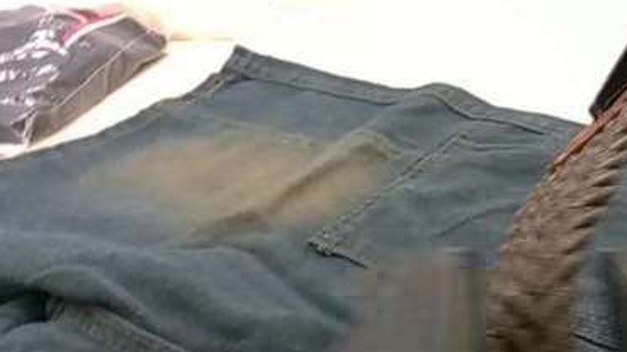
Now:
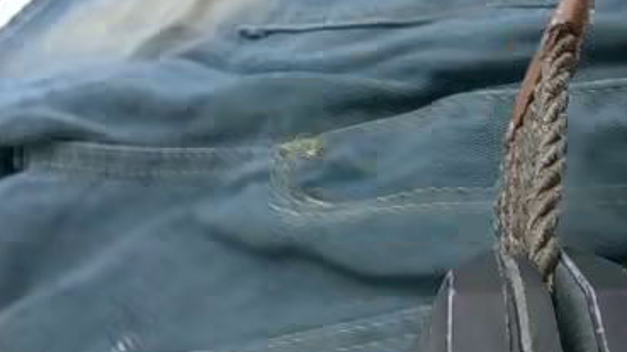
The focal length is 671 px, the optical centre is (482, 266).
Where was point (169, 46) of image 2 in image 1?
[236, 232]
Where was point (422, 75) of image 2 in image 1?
out of view
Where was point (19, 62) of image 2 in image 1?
[92, 182]
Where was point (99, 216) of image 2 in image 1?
out of view
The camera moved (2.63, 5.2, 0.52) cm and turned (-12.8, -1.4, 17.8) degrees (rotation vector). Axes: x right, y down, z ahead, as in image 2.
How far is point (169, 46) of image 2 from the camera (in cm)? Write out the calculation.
Match in image 1: (236, 232)
Lens distortion: small
Without the rotation = (236, 232) rotated by (12.8, 1.4, -17.8) degrees = (227, 158)
Parallax in y = 158 - 46 = 112 px
Pixels from centre = 158 - 266 = -108 px
Depth = (focal length * move down - pixels from centre * move ahead) / parallax = (671 * 5.2 - (-108) * 0.52) / 112 = (3489.2 - (-56.16)) / 112 = 3545.36 / 112 = 31.7 cm
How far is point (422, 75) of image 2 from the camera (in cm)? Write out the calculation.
Match in image 1: out of view, so can't triangulate
Depth by eye ≈ 22.8 cm
